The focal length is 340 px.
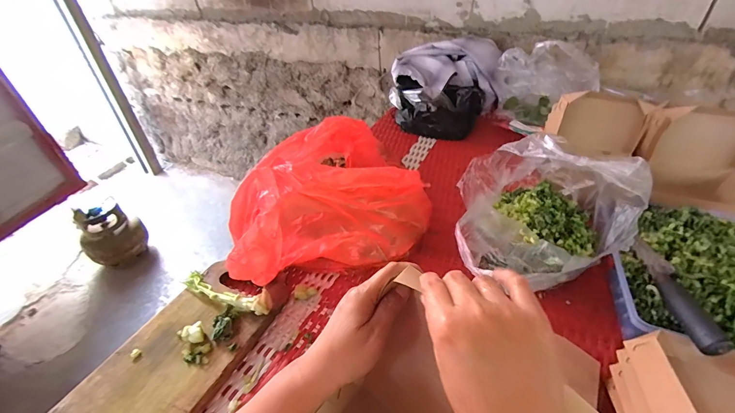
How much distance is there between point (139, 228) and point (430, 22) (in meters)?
1.435

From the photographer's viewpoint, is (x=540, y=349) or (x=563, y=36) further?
(x=563, y=36)

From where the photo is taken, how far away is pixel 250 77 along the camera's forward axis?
1.656 m

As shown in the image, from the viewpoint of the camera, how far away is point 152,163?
234.2 centimetres

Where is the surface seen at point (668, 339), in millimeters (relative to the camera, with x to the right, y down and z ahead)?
(324, 143, 369)

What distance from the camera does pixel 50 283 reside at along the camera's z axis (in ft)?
4.853

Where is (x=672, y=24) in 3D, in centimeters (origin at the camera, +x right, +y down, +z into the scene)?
(82.9, -49.6, 93.1)

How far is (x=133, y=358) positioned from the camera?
16.73 inches

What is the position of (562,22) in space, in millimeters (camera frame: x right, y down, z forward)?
(589, -556, 1034)

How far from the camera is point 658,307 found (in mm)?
412

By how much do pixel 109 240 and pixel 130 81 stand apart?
3.708 ft

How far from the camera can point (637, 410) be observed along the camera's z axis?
32.3 cm

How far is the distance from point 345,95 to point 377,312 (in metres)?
1.310

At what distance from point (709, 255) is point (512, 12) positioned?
0.929 meters

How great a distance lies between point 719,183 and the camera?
0.583m

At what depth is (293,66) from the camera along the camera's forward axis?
1.485m

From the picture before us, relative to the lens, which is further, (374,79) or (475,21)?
(374,79)

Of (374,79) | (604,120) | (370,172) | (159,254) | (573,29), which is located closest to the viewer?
(370,172)

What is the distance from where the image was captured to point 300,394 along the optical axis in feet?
0.943

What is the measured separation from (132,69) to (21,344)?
4.637ft

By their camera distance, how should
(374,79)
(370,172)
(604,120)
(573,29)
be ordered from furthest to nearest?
(374,79), (573,29), (604,120), (370,172)

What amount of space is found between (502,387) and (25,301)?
1.938 m

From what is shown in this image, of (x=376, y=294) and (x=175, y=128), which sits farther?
(x=175, y=128)
